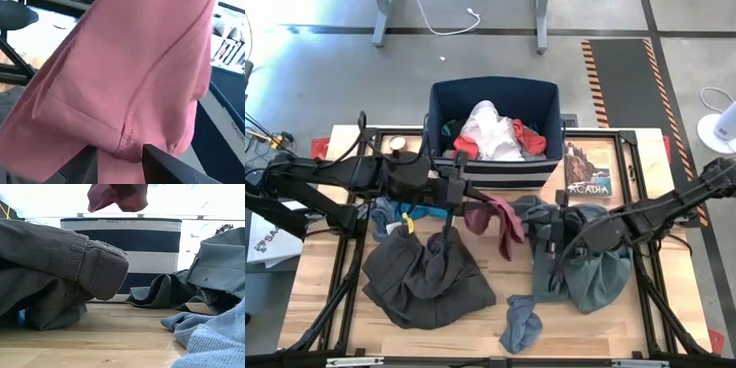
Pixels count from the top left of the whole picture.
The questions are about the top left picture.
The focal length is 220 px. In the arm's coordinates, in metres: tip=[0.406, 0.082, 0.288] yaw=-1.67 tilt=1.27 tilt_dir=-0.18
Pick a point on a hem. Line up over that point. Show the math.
Hem: at (116, 142)
Spot straight below the gripper: (121, 151)
Gap right in the picture ≈ -0.005 m
Gap up in the picture ≈ 0.000 m
Picture right, in the arm's axes = (cos(yaw), sin(yaw)) = (cos(-1.67), sin(-1.67)) = (-0.099, -0.995)
Picture up, in the arm's axes = (-sin(yaw), cos(yaw)) = (0.995, -0.099)
Move = gap right · picture right + gap up · picture up = -0.005 · (-0.099, -0.995) + 0.000 · (0.995, -0.099) = (0.000, 0.005) m
New position = tip + move = (0.406, 0.082) + (0.000, 0.005) = (0.406, 0.087) m
Length of the move = √(0.000² + 0.005²) = 0.005 m
Already lined up (within 0.02 m)? 0.005 < 0.02, so yes
